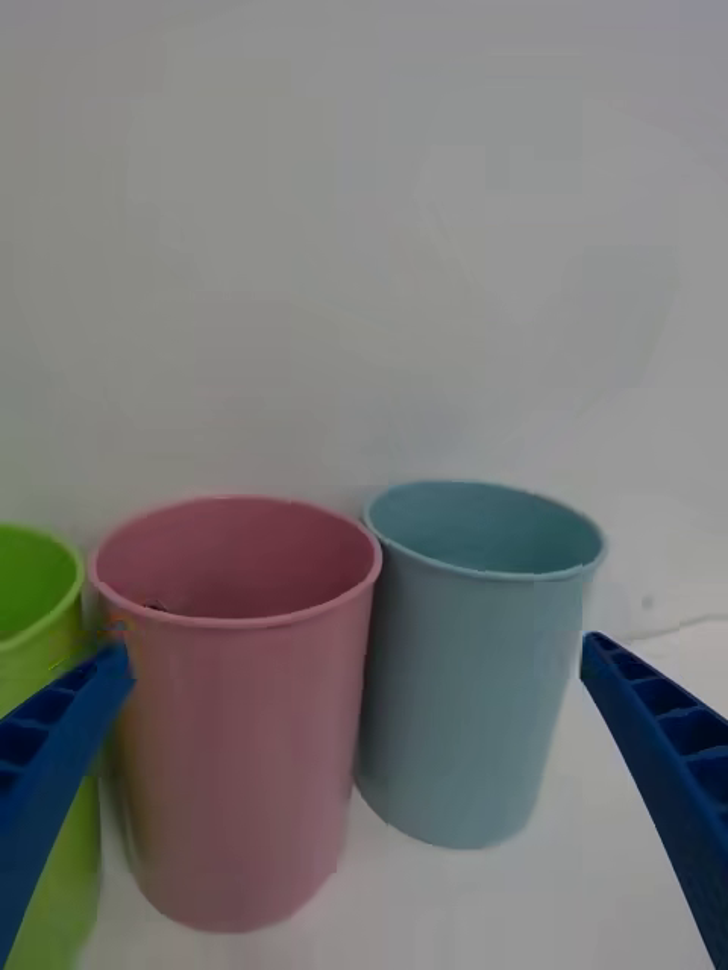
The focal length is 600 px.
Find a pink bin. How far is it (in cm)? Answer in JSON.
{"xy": [234, 729], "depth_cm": 29.7}
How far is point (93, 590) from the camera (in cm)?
31.2
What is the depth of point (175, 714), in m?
0.295
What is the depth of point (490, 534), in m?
0.477
